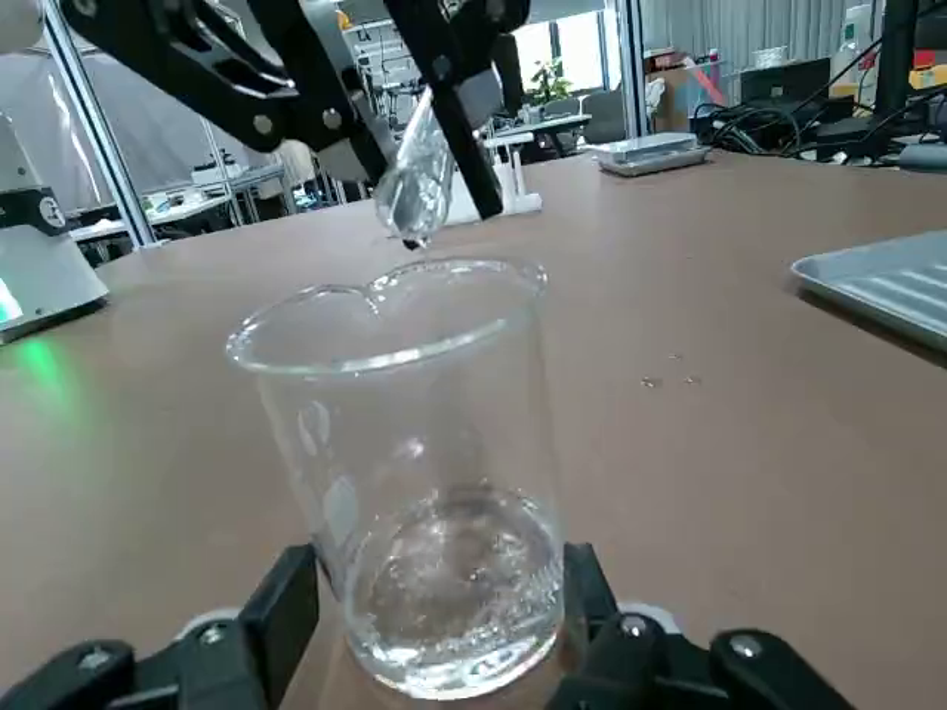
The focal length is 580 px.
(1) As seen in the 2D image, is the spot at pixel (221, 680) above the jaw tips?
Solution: No.
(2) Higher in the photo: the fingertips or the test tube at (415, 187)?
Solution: The test tube at (415, 187) is higher in the photo.
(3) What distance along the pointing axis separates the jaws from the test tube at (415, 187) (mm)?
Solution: About 100 mm, forward only.
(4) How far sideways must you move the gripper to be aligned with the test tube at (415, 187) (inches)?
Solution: About 0.7 in left.
